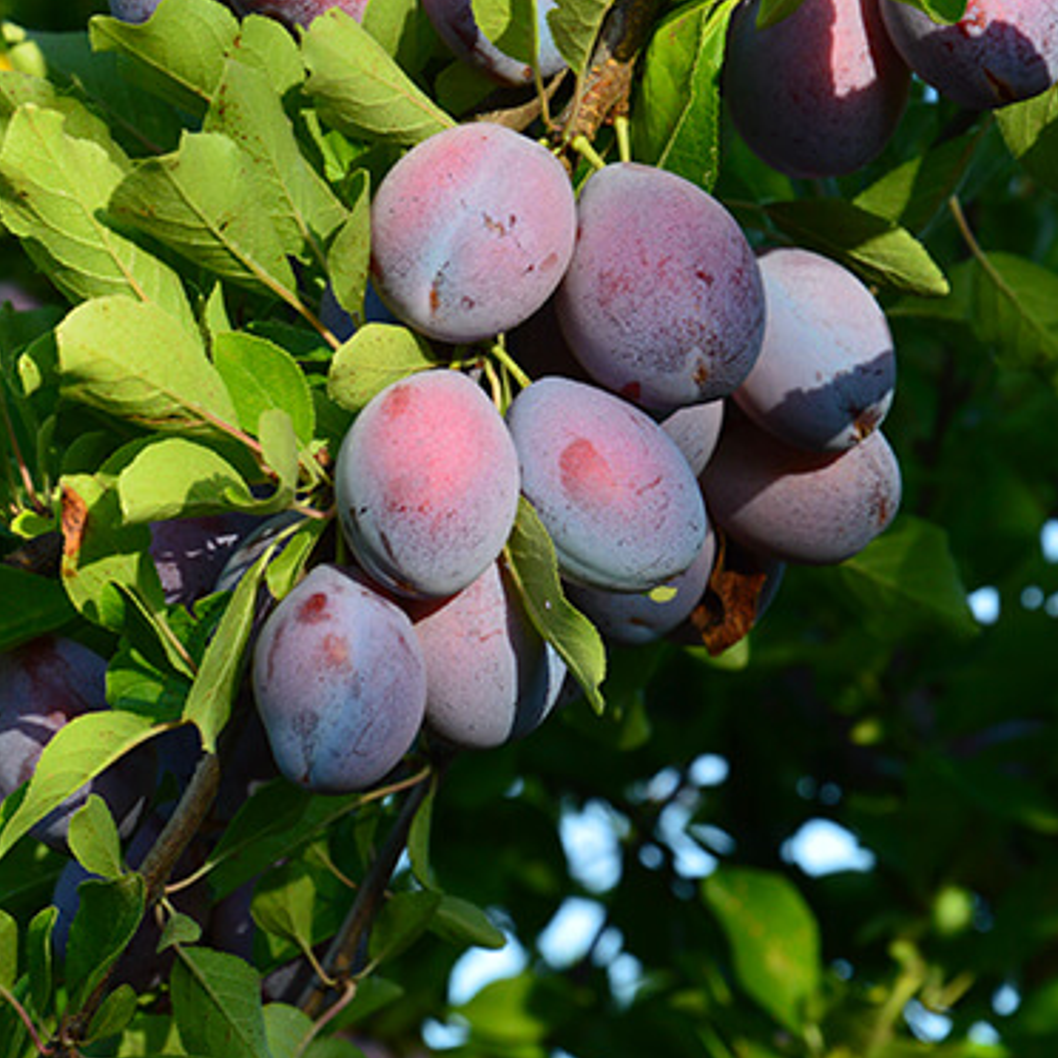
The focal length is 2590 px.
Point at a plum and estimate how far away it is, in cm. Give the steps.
Location: (661, 291)
Endpoints: (621, 163), (695, 402)
Apparent span = √((695 - 621)² + (402 - 163)²) = 250 px
Physical span ≈ 4.8 cm
Distance = focal length · physical span / apparent span = 2590 · 4.8 / 250 = 49.7 cm
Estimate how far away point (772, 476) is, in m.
0.544
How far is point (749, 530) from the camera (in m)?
0.547
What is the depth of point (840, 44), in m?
0.531
